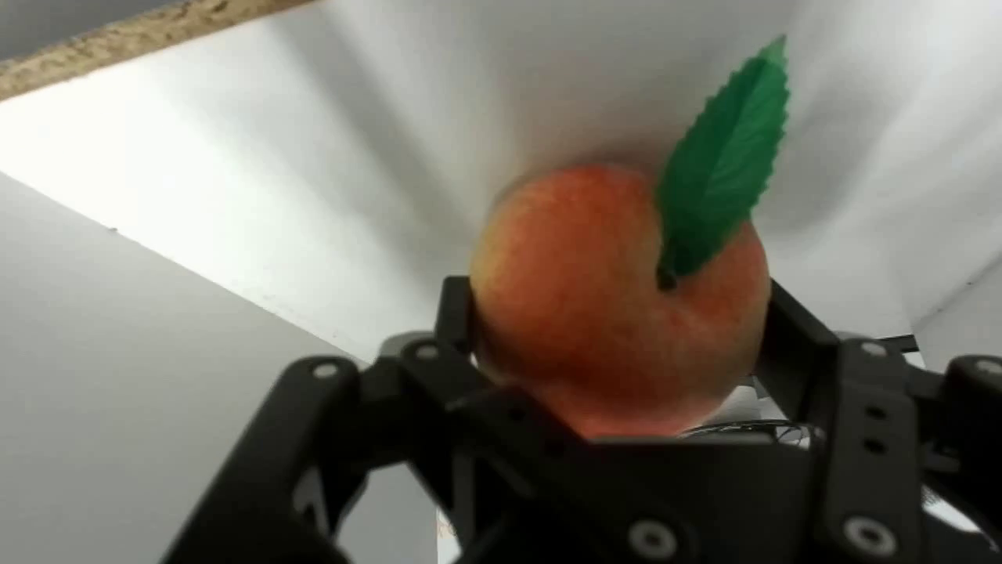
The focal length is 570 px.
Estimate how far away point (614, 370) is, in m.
0.125
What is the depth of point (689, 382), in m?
0.125
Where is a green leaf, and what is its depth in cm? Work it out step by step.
Pixel: (711, 186)
Edges: (657, 278), (784, 57)
Size in pixels = √((784 - 657)² + (278 - 57)²) = 255 px
True size ≈ 4.8 cm
Depth = focal length · true size / size in pixels = 570 · 4.8 / 255 = 10.7 cm
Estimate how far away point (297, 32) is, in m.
0.116
